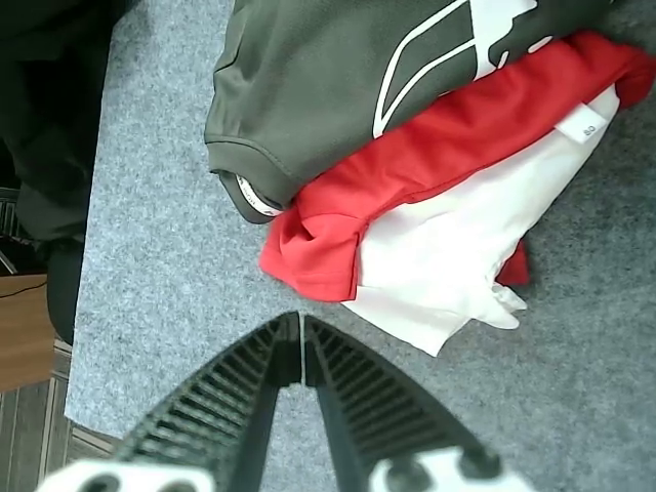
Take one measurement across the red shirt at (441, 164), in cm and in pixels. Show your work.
Real size ≈ 22.2 cm
Opposite edges: (277, 278), (617, 43)
Size in the image = √((617 - 277)² + (278 - 43)²) = 413 px
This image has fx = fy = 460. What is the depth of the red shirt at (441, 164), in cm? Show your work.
Distance = focal length · real size / size in the image = 460 · 22.2 / 413 = 24.7 cm
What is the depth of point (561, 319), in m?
0.260
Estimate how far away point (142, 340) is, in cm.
37.5
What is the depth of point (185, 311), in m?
0.360
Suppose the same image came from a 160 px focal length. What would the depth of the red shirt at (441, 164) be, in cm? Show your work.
Distance = focal length · real size / size in the image = 160 · 22.2 / 413 = 8.6 cm
